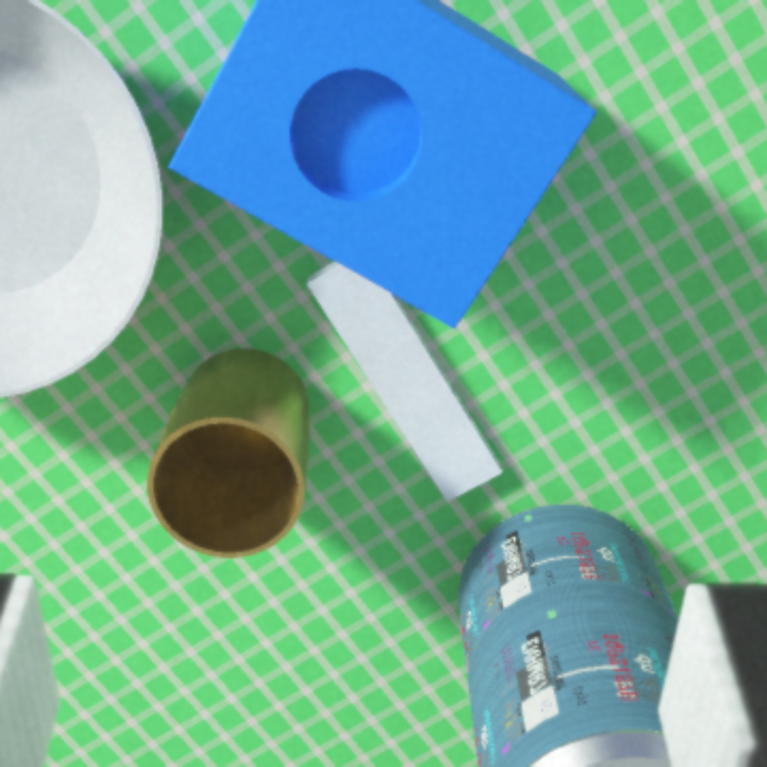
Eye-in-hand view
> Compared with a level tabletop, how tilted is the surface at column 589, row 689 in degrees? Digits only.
90
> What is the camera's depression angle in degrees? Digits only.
68
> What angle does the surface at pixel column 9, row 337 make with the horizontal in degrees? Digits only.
48
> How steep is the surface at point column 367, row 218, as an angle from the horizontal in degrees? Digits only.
0
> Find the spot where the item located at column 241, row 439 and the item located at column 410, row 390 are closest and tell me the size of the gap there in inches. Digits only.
0.7
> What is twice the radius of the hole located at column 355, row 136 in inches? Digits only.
1.2
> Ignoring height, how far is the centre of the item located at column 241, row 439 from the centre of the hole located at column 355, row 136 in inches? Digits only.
4.1
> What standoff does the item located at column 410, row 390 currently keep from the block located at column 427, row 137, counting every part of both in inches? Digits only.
0.3
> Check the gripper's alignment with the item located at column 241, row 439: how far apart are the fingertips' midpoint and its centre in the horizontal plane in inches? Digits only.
3.1
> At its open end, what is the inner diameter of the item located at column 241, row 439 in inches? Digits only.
1.6
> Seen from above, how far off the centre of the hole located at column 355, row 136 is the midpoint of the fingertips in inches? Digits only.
1.1
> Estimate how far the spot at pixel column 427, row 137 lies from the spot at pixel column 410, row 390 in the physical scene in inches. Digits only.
4.1
